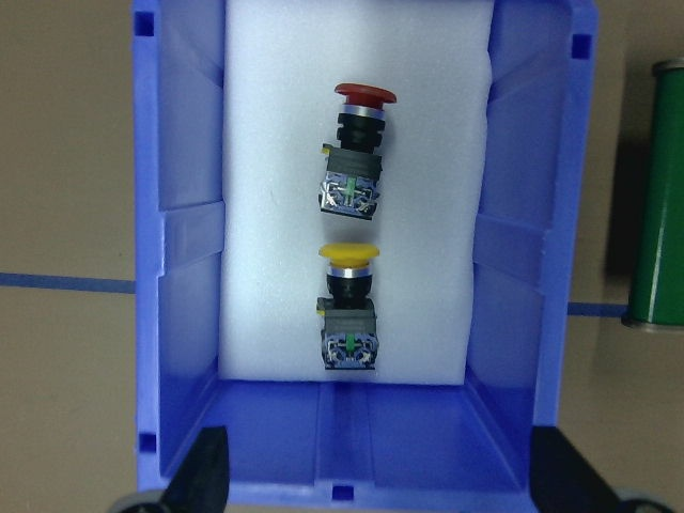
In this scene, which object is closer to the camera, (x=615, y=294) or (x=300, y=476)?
(x=300, y=476)

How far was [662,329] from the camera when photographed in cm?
30.2

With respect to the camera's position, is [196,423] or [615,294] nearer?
[196,423]

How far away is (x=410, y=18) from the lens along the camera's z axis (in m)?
0.32

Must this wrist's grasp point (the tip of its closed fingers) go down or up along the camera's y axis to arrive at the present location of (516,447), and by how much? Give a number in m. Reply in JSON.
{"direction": "down", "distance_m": 0.039}

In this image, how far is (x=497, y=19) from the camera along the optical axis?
0.31m

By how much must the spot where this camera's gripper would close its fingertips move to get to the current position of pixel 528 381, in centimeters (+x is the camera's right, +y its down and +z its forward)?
(7.8, 0.3, 8.3)

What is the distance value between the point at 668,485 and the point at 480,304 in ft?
0.78

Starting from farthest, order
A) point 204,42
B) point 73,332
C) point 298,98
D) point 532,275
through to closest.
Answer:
point 73,332 → point 298,98 → point 204,42 → point 532,275

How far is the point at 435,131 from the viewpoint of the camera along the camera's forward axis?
1.074 feet

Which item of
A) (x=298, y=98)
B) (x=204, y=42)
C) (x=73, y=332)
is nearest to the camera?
(x=204, y=42)

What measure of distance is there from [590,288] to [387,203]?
168 millimetres

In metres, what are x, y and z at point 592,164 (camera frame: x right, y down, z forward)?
(0.177, -0.068, 0.355)

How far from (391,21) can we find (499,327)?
0.20m

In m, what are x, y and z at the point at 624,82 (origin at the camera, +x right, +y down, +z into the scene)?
(0.197, -0.124, 0.348)

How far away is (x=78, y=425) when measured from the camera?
37.8 centimetres

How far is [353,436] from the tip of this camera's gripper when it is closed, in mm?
131

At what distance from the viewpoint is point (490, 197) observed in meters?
0.31

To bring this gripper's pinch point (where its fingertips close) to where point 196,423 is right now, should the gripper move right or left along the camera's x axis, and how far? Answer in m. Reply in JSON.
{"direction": "left", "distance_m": 0.100}

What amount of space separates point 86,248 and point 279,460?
215 mm

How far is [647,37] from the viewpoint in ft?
1.13

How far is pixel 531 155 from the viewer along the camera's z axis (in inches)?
9.89

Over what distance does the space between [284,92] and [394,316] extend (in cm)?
16.7

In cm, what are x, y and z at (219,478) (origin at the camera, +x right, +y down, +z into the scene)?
(-3.4, 6.1, 13.6)

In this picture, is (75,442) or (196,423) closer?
(196,423)

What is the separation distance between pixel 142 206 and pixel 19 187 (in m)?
0.19

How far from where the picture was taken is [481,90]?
12.69 inches
